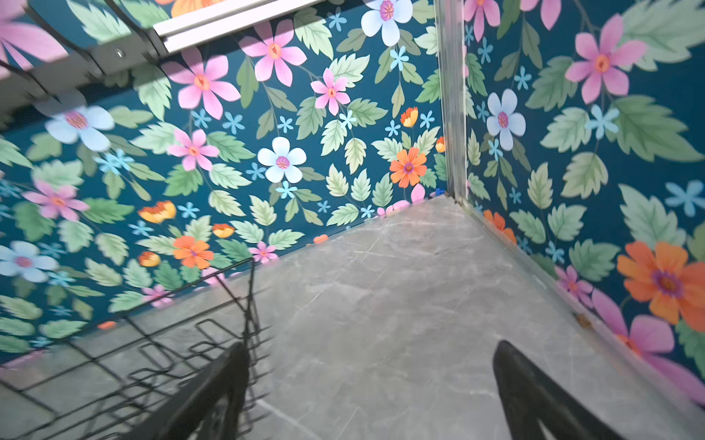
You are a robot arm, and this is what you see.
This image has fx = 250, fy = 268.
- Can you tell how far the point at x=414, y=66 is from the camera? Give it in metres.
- About 0.440 m
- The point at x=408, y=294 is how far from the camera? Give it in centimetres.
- About 39.4 cm
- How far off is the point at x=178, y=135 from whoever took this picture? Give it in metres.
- About 0.411 m
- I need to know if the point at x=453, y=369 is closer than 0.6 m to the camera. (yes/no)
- Yes
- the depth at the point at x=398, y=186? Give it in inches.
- About 21.8 in
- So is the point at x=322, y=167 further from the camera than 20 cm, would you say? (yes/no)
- Yes
